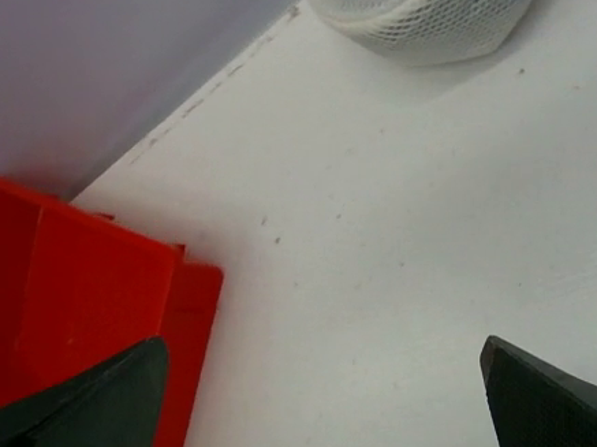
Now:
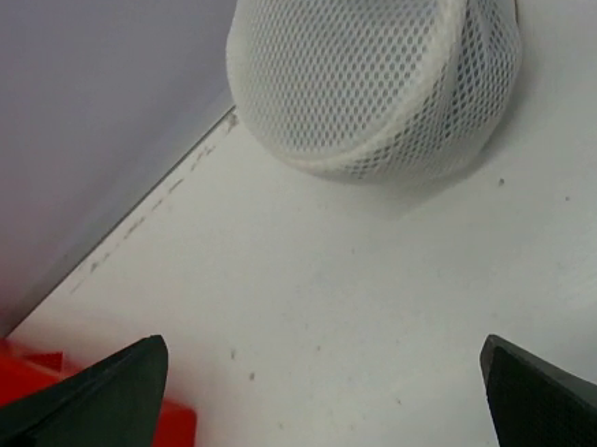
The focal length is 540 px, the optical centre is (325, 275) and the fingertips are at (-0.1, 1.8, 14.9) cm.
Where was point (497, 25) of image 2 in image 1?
out of view
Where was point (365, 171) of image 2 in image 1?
[398, 33]
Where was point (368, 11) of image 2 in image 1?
out of view
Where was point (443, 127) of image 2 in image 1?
[472, 1]
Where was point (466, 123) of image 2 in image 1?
[494, 1]
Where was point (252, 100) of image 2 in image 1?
out of view
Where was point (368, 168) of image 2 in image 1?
[401, 30]
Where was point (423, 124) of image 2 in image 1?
out of view
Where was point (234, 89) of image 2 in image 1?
out of view
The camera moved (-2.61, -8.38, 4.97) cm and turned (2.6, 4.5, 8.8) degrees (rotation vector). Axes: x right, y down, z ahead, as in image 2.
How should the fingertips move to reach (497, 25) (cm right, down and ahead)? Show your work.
In image 1: out of view, so can't triangulate
Depth by eye ~ 28.9 cm
Right of the camera ~ 9.4 cm
Down from the camera ~ -13.5 cm
Offset = (right, down, depth) - fingertips = (9.4, -13.5, 28.9) - (-0.1, 1.8, 14.9) = (9.5, -15.3, 14.0) cm
If I closed now, would that point be between the fingertips? no
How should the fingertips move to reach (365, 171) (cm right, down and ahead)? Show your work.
In image 1: (398, 33)
Lens distortion: small
Without the rotation = (398, 33) rotated by (-2.6, -4.5, -8.8) degrees = (319, 58)
Disparity in y = 58 - 171 = -113 px
Pixels from centre = 58 - 275 = -217 px
Depth = (focal length * move down - pixels from centre * move ahead) / disparity = (540 * (-8.38) - (-217) * 4.97) / (-113) = (-4525.2 - (-1078.49)) / (-113) = -3446.71 / (-113) = 30.5 cm
Right of the camera = (x - centre x) * depth / focal length = (365 - 325) * 30.5 / 540 = 2.3 cm
Down from the camera = (y - centre y) * depth / focal length = (171 - 275) * 30.5 / 540 = -5.9 cm
Offset = (right, down, depth) - fingertips = (2.3, -5.9, 30.5) - (-0.1, 1.8, 14.9) = (2.4, -7.7, 15.6) cm
If I closed now, would that point be between the fingertips? no
